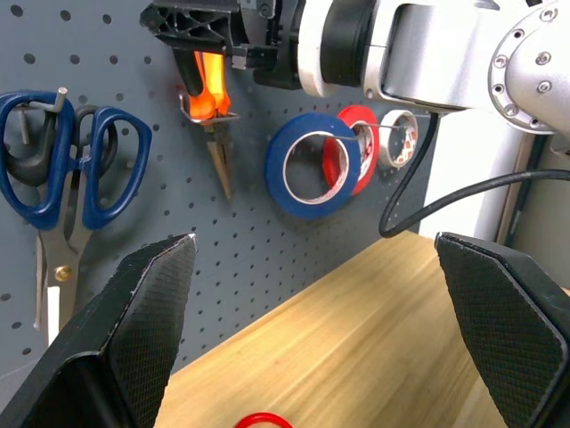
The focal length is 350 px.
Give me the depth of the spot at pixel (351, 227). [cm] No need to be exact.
Its depth is about 56 cm.
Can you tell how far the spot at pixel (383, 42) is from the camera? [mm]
182 mm or so.
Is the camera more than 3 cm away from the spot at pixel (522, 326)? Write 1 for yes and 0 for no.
1
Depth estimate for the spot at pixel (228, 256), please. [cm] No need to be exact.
About 38 cm.
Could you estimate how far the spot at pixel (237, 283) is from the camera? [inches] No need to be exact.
Somewhere near 16 in.
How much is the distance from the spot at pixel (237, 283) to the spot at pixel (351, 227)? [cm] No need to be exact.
It comes to 23 cm.
